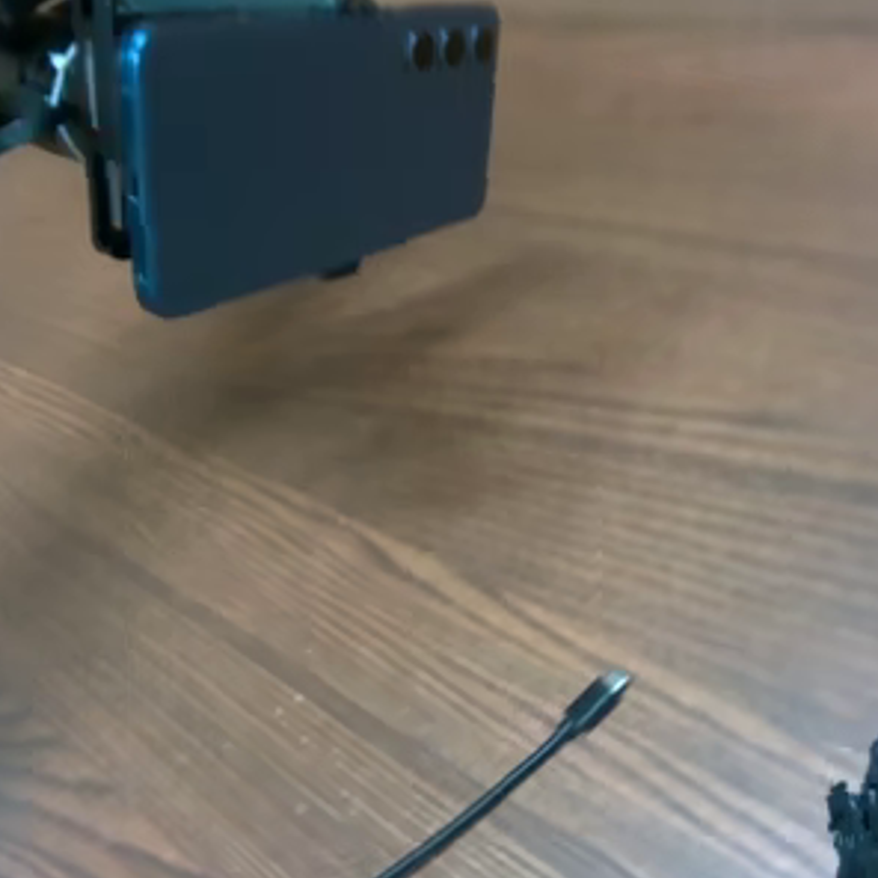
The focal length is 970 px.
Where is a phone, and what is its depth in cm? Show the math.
Location: (304, 117)
Endpoints: (306, 17), (316, 275)
Size in the image = √((316 − 306)² + (275 − 17)²) = 258 px
True size ≈ 7.4 cm
Depth = focal length × true size / size in the image = 970 × 7.4 / 258 = 27.8 cm
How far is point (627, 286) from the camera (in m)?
0.49
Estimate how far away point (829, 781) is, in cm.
32.1
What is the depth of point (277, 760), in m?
0.41
